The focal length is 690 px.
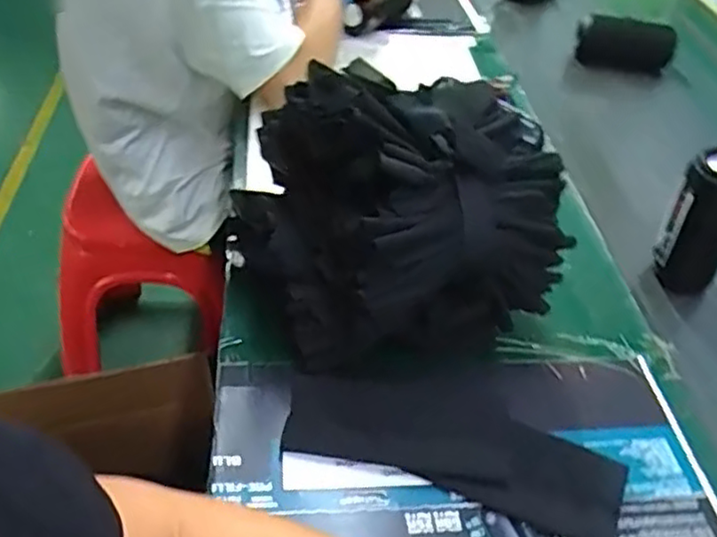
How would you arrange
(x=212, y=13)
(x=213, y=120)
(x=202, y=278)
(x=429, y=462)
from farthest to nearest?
(x=202, y=278)
(x=213, y=120)
(x=212, y=13)
(x=429, y=462)

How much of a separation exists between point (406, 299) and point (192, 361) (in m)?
0.655

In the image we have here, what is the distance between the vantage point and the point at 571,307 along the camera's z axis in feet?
2.074

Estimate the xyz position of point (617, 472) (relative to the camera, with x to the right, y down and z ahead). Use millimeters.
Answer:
(195, 154, 518)

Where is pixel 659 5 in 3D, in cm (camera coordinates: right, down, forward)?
(53.1, -46.3, 121.2)

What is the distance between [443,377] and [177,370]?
0.645 m

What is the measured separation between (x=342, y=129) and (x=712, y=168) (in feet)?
1.137

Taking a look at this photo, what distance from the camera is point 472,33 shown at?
1006mm

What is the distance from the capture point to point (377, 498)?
49.5 centimetres

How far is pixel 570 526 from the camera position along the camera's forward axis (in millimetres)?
492

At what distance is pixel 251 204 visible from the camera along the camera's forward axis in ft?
1.942

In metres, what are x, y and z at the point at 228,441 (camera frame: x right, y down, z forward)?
(-0.097, 0.130, 0.514)

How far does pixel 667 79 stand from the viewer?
3.263 ft

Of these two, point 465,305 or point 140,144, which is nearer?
point 465,305

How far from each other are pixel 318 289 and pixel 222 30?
0.421m

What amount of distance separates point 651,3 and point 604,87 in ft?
1.050

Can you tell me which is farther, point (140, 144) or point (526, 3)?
point (526, 3)

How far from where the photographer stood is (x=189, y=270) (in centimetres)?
107.8

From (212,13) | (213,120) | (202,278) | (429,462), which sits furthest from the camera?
(202,278)

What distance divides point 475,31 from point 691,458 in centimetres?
69.0

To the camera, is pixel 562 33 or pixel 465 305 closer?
pixel 465 305

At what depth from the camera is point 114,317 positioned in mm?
1546

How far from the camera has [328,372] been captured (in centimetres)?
54.9
